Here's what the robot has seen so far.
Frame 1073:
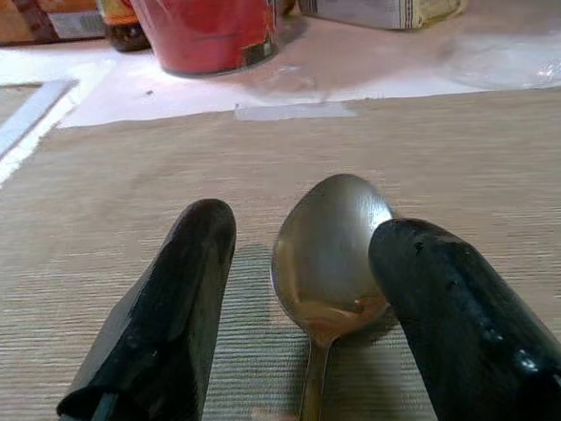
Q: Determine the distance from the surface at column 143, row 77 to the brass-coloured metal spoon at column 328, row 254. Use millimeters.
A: 254
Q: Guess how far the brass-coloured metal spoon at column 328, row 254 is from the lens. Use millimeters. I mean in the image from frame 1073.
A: 125
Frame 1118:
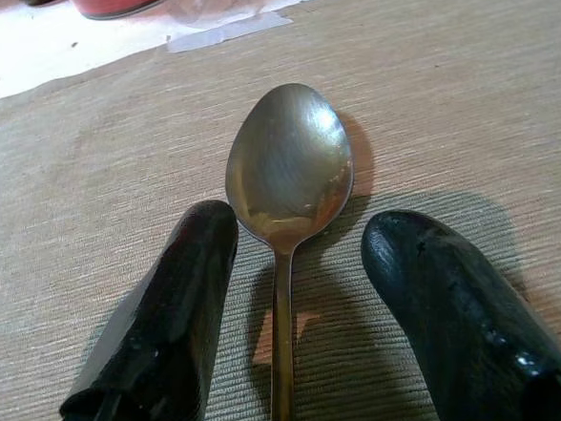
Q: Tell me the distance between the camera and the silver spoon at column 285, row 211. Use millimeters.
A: 119
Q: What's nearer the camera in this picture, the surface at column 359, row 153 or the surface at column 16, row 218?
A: surface at column 359, row 153
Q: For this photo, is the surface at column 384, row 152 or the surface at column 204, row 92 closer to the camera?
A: surface at column 384, row 152
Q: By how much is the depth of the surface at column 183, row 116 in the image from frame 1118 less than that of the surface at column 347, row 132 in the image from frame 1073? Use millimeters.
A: 31
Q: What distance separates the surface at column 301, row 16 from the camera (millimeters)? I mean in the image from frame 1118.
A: 204
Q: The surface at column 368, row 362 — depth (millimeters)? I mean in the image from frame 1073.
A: 107
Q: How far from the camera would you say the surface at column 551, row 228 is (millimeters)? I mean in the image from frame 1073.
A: 135
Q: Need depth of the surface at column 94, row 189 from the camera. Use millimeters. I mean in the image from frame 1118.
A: 155
